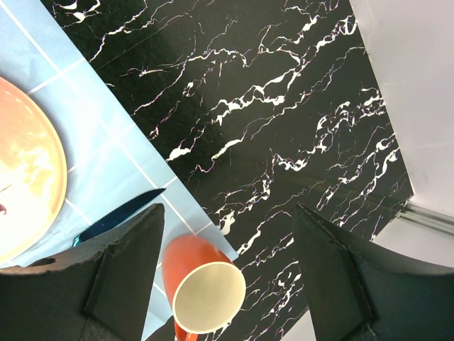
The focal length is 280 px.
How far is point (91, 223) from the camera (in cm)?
32.0
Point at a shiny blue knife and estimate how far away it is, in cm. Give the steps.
Position in the image: (123, 212)
Edge pixels: (73, 246), (158, 189)
Span in pixels = √((158 − 73)² + (246 − 189)²) = 102 px
True span ≈ 11.5 cm
Depth = focal length × true span ÷ span in pixels = 280 × 11.5 ÷ 102 = 31.6 cm
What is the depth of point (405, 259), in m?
0.077
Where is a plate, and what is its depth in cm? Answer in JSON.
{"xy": [33, 173], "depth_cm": 28.1}
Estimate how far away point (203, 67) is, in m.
0.342
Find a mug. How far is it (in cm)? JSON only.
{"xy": [203, 284], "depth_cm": 34.1}
